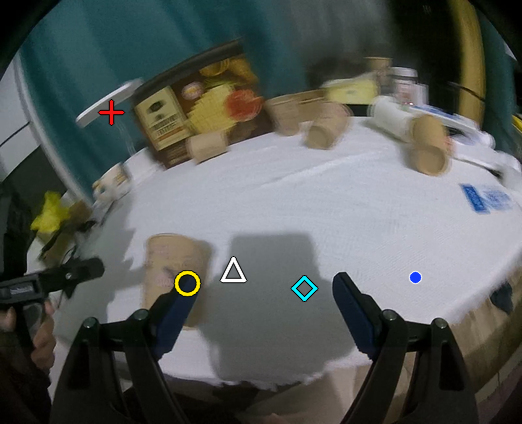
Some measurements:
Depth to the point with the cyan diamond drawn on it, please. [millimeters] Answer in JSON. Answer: {"estimate_mm": 174}
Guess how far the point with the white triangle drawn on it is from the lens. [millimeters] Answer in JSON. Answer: {"estimate_mm": 214}
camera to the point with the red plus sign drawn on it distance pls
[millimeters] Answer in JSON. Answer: {"estimate_mm": 449}
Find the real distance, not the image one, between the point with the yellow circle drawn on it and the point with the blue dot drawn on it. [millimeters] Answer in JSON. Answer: {"estimate_mm": 184}
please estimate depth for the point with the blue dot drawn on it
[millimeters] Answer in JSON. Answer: {"estimate_mm": 138}
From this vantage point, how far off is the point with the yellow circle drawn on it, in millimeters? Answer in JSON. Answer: {"estimate_mm": 100}
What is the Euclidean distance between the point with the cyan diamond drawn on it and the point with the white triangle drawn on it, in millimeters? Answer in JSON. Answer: {"estimate_mm": 81}
